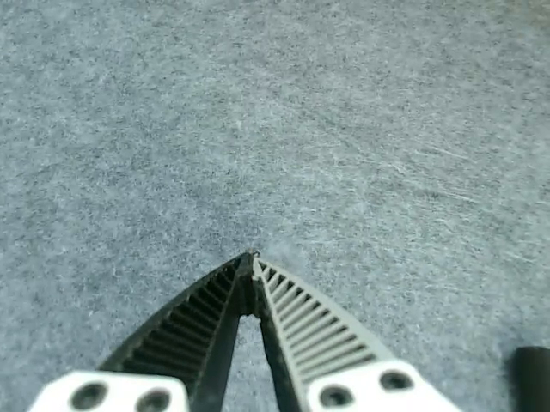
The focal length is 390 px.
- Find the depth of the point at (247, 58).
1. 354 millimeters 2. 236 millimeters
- 2
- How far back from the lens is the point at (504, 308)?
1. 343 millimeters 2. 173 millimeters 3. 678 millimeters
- 2
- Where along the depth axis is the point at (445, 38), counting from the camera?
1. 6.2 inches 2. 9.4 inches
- 2
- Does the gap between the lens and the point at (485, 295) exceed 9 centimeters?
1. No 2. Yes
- 2
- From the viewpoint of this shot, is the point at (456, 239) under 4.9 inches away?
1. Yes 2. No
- 2
